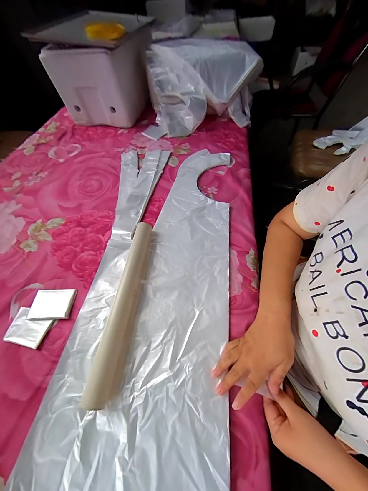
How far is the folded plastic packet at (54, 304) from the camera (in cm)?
38.1
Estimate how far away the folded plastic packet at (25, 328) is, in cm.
36.1
